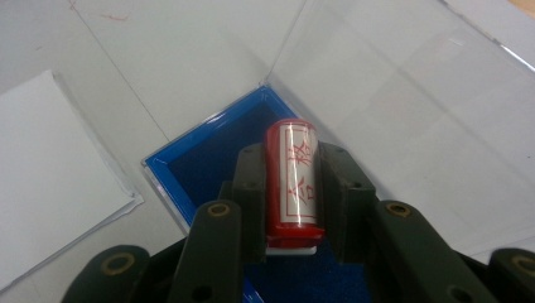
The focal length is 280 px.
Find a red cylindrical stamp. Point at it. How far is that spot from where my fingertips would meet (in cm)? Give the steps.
Where the fingertips would meet: at (288, 167), depth ≈ 11.2 cm
Red cylindrical stamp: at (292, 155), depth ≈ 9.3 cm
Forward = object depth - fingertip depth = 9.3 - 11.2 = -1.9 cm
Right of the fingertips ≈ 0.0 cm
Down from the fingertips ≈ -0.5 cm
Distance = √(forward² + right² + down²) = √((-1.9)² + 0.0² + (-0.5)²) = 2.0 cm
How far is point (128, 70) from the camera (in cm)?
18.3
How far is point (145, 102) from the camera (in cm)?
17.5
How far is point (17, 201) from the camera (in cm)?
14.4
